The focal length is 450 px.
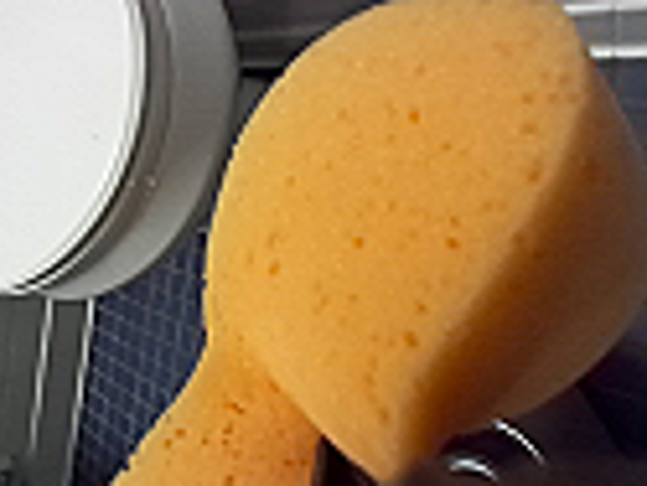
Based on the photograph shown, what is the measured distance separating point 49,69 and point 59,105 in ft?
0.114

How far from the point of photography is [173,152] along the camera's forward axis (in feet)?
1.023

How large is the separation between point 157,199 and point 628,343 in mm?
507

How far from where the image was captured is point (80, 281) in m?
0.394

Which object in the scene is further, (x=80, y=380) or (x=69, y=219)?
(x=80, y=380)

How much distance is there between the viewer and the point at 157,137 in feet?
0.984

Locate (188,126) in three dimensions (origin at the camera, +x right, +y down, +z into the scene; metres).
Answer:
(-0.095, -0.082, 0.312)

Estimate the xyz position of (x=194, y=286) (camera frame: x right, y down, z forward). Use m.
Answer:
(-0.262, 0.089, 0.893)

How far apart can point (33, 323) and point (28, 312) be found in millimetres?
32

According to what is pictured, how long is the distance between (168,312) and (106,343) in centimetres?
25.8

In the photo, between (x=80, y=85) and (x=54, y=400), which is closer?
(x=80, y=85)

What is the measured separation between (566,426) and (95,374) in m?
1.063

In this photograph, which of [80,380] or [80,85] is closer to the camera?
[80,85]

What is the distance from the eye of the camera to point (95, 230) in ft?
1.049

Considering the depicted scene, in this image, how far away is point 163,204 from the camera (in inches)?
13.07

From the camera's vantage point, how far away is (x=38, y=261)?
343mm

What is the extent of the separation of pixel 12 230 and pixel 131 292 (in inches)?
26.65

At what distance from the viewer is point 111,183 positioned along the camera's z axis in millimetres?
295

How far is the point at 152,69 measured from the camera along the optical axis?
0.287 metres

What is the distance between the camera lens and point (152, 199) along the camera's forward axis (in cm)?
32.5

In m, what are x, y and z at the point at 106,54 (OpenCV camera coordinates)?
(-0.148, -0.129, 0.296)
